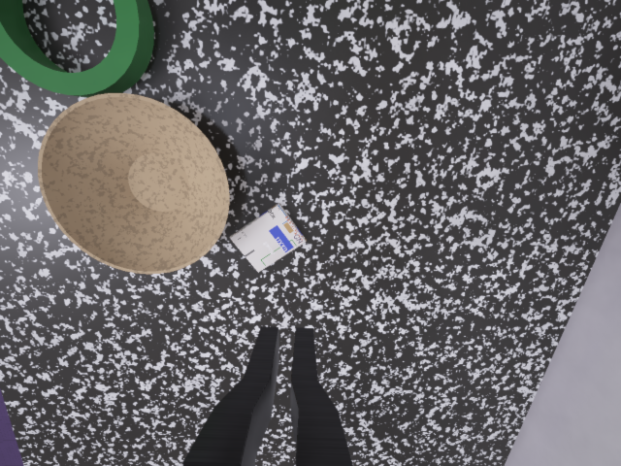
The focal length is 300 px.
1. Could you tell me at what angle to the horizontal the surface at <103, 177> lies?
About 41 deg
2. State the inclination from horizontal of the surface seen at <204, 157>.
About 46 deg
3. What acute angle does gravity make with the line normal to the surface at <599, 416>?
About 90 deg
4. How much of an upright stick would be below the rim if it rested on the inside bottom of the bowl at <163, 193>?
About 1.6 in
